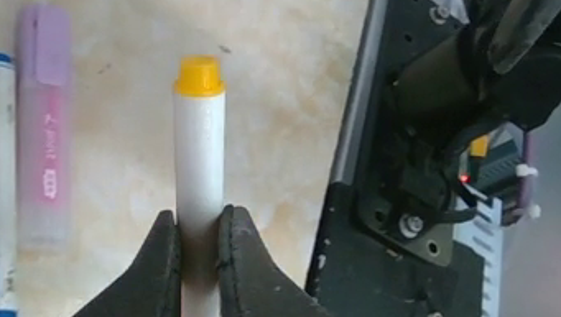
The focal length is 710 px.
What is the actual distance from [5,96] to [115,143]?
60 mm

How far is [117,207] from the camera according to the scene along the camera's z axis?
1.061 feet

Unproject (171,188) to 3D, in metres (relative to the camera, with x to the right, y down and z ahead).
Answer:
(-0.054, 0.014, 0.345)

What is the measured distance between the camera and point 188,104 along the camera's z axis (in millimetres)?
128

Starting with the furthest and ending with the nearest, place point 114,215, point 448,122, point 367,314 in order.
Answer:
point 448,122, point 367,314, point 114,215

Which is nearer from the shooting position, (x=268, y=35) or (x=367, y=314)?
(x=367, y=314)

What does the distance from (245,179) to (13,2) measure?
0.481 ft

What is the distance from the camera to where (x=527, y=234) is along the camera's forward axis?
0.49 meters

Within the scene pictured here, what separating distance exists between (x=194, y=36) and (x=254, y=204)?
98mm

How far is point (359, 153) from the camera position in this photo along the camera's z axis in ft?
1.39

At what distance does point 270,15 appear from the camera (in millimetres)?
431

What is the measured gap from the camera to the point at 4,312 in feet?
0.86

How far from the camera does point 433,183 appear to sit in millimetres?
433

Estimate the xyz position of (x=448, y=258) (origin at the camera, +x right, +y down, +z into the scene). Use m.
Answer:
(0.096, 0.058, 0.429)

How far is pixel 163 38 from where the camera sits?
1.231 feet

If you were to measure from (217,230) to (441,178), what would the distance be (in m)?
0.32

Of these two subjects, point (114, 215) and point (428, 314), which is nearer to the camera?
point (114, 215)

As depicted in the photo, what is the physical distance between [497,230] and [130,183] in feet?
0.84

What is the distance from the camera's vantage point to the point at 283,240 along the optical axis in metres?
0.38

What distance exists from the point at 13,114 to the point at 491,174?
324 millimetres

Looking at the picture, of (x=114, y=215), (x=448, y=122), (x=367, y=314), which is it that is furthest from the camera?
(x=448, y=122)

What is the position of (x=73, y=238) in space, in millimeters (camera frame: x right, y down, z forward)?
(-91, 35, 305)
